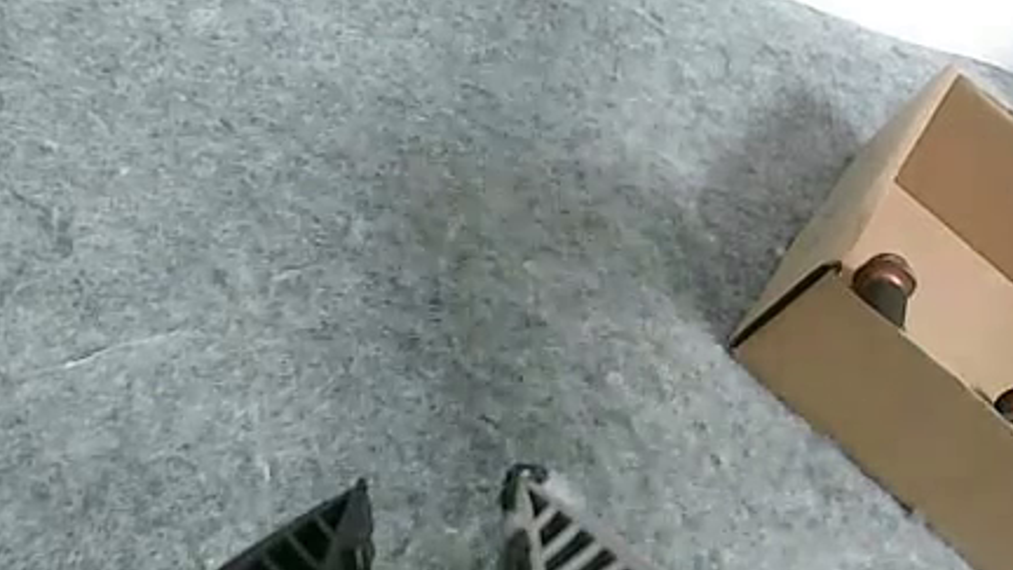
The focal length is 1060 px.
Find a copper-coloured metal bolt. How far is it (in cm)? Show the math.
Position in the image: (887, 282)
Edges: (866, 261), (906, 301)
Span in pixels = √((906 − 866)² + (301 − 261)²) = 57 px
Real span ≈ 1.9 cm
Depth = focal length × real span ÷ span in pixels = 1060 × 1.9 ÷ 57 = 35.3 cm
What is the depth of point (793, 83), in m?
0.445
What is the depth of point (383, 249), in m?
0.310
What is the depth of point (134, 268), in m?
0.272
